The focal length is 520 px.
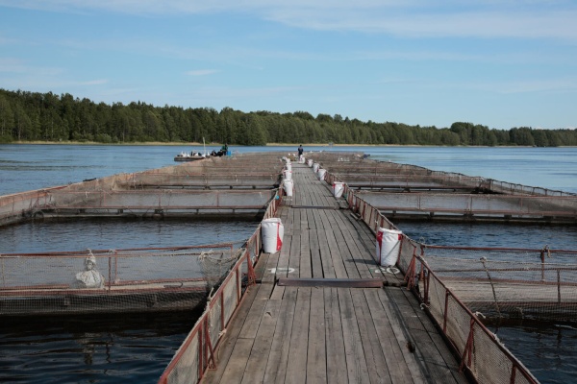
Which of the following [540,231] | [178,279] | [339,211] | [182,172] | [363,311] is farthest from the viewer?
[182,172]

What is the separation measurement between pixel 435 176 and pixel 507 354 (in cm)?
5250

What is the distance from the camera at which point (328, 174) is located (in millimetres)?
45594

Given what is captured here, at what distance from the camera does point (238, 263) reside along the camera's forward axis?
11062 millimetres

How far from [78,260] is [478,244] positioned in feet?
70.5

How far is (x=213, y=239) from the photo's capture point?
1171 inches

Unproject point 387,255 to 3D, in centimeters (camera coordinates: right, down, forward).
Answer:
(278, 180, 1459)

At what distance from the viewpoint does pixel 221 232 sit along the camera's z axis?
1249 inches

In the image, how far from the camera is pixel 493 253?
23.8 meters

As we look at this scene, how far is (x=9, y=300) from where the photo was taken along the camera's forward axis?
47.7ft

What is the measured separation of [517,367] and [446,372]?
2165 millimetres

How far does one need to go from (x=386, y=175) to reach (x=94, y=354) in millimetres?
49046

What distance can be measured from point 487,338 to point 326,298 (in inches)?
196

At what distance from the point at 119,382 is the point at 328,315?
16.3 ft

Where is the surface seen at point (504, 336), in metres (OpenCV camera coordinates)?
(5.97, 4.00, 14.29)

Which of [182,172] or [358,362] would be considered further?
[182,172]

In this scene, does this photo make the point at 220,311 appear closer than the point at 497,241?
Yes

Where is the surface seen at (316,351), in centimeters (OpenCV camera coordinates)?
(49, 277, 895)

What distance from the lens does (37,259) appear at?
15.6 m

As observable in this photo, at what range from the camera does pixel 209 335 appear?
802cm

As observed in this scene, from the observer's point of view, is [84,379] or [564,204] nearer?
[84,379]

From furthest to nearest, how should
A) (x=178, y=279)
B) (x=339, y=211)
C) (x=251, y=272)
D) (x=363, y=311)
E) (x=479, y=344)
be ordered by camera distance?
(x=339, y=211), (x=178, y=279), (x=251, y=272), (x=363, y=311), (x=479, y=344)

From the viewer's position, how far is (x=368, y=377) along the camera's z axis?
26.3 ft
